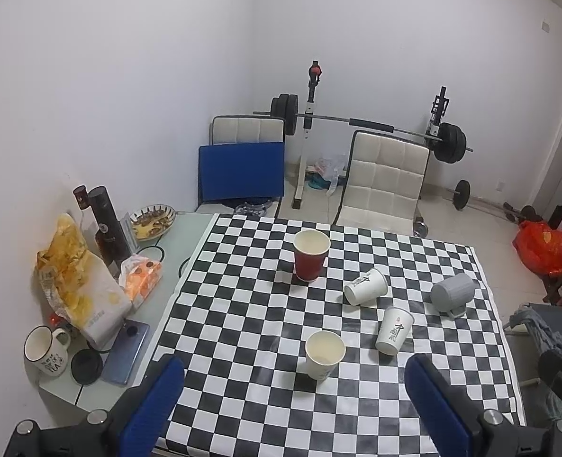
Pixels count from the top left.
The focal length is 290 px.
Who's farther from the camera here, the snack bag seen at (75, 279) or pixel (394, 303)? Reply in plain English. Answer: Pixel (394, 303) is the more distant one.
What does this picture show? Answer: It shows a room with cups spread over a checkered table, with chairs and a barbell behind it.
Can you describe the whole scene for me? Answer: A table with a black and white checkered cover holds several cups, some standing and some lying on their sides. To the left is a cluttered surface with a mug, a phone and some bags, and behind the table are pale chairs and a barbell against plain walls. Dark gripper parts show along the bottom edge.
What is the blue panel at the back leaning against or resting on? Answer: a pale chair
